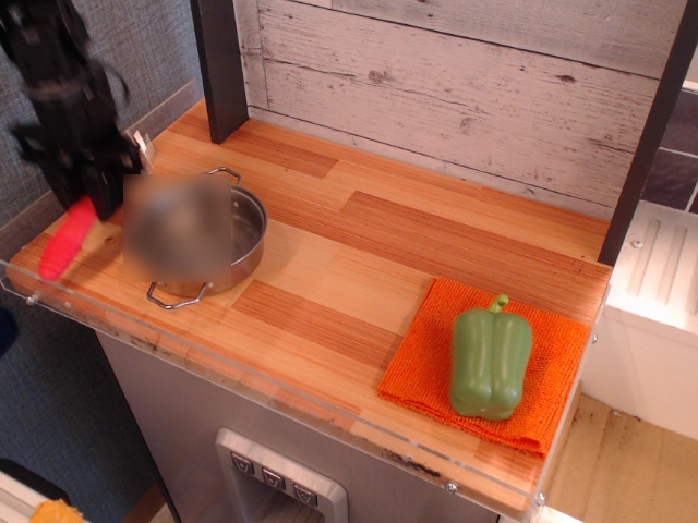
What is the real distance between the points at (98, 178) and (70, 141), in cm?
2.9
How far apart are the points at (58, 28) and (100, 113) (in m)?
0.065
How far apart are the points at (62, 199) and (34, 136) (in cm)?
5.0
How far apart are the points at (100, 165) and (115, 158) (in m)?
0.014
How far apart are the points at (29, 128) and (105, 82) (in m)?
0.062
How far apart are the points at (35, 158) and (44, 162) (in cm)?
0.7
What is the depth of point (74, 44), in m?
0.402
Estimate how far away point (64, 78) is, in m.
0.408
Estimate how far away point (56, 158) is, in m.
0.458
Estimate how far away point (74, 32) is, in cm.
40.4
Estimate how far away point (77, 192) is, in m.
0.484
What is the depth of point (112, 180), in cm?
45.8
